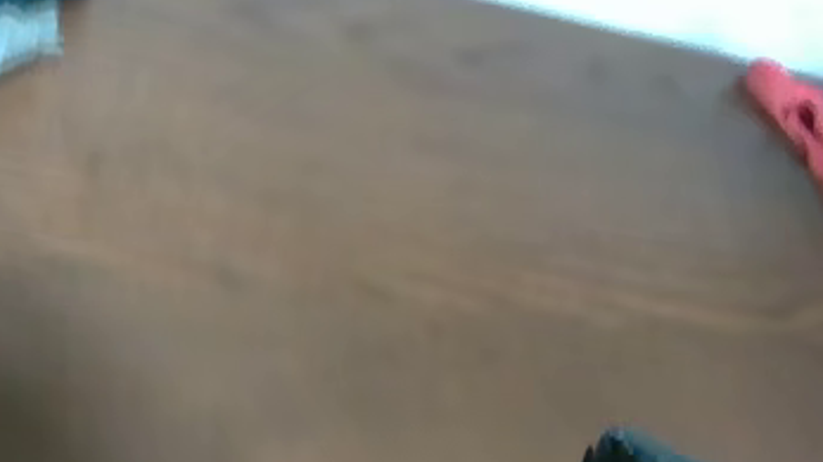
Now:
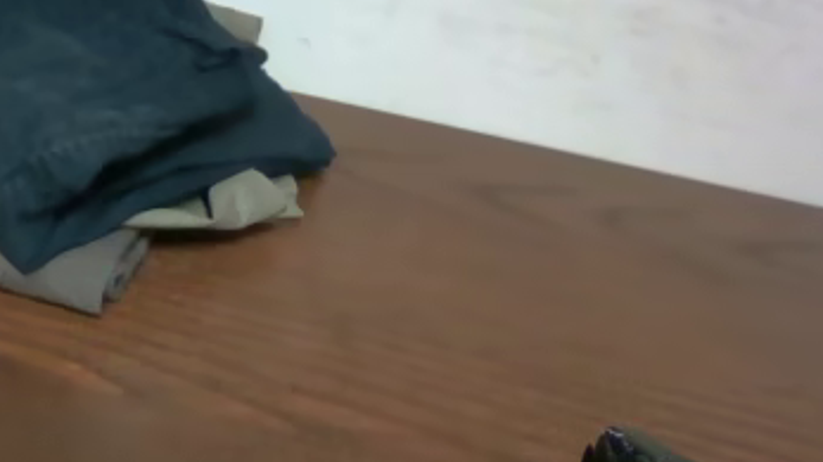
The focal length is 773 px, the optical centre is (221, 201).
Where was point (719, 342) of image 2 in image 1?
[421, 151]
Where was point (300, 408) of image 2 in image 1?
[51, 248]
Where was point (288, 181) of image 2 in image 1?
[48, 11]
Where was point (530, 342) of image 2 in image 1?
[262, 165]
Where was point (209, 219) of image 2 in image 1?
out of view
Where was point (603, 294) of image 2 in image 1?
[333, 114]
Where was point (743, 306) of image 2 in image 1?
[448, 116]
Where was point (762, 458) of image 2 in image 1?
[429, 251]
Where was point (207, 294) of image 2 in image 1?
out of view
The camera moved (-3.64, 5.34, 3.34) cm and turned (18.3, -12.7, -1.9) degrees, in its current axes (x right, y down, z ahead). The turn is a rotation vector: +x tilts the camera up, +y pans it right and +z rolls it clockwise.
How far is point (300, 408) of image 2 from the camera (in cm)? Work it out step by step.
In image 1: (51, 248)
Lens distortion: small
Without the rotation = (51, 248) rotated by (-18.3, 12.7, 1.9) degrees = (215, 503)
Parallax in y = 503 - 408 = 95 px
Pixels from centre = 503 - 201 = 302 px
Depth = (focal length * move down - pixels from centre * move ahead) / parallax = (773 * 5.34 - 302 * 3.34) / 95 = (4127.82 - 1008.68) / 95 = 3119.14 / 95 = 32.8 cm
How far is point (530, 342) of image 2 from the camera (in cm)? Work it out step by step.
In image 1: (262, 165)
Lens distortion: small
Without the rotation = (262, 165) rotated by (-18.3, 12.7, 1.9) degrees = (442, 426)
Parallax in x = 442 - 530 = -88 px
Pixels from centre = 442 - 221 = 221 px
Depth = (focal length * move right - pixels from centre * move ahead) / parallax = (773 * (-3.64) - 221 * 3.34) / (-88) = (-2813.72 - 738.14) / (-88) = -3551.86 / (-88) = 40.4 cm
